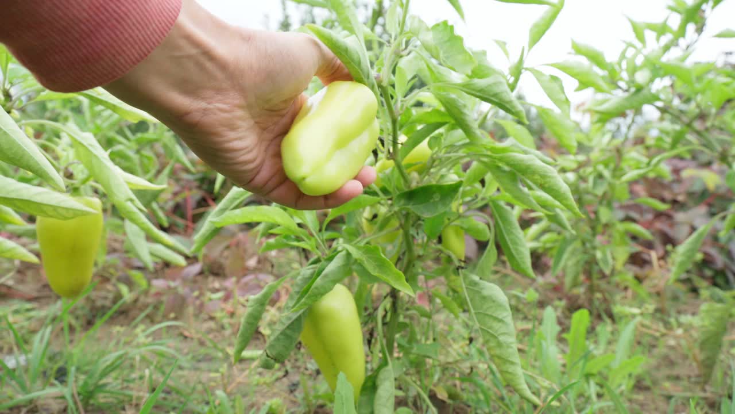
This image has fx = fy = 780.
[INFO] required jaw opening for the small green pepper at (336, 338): 0.050 metres.
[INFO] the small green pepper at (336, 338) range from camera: 0.657 metres.
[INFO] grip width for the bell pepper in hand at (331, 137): 0.063 metres.
